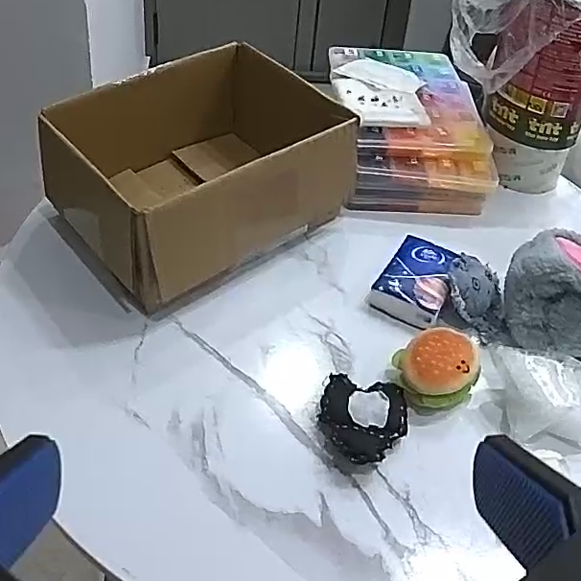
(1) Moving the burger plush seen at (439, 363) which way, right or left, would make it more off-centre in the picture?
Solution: right
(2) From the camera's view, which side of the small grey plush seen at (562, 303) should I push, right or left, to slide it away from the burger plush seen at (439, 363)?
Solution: left
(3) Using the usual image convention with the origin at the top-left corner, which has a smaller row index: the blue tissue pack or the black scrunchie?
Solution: the blue tissue pack
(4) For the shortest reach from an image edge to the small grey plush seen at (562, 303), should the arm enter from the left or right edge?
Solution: right
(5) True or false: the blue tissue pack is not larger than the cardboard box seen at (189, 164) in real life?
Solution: true
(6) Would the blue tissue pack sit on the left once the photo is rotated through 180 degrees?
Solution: yes
